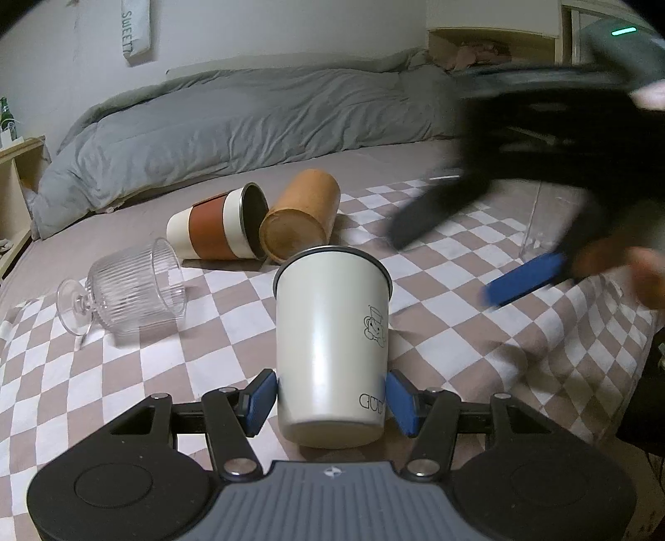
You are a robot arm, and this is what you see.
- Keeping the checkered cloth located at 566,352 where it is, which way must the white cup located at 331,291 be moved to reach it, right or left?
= right
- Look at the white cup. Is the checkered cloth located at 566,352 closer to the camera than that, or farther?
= farther
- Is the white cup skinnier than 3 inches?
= Yes
